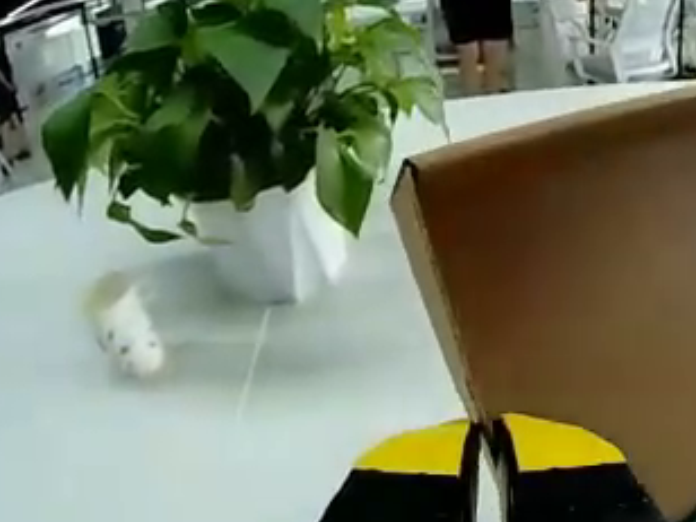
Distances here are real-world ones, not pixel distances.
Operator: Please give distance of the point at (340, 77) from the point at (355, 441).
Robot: Around 28.2 cm
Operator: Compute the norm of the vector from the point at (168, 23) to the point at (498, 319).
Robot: Around 33.1 cm
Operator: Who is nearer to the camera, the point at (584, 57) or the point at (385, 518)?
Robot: The point at (385, 518)
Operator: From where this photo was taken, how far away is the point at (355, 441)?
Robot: Around 32.2 cm
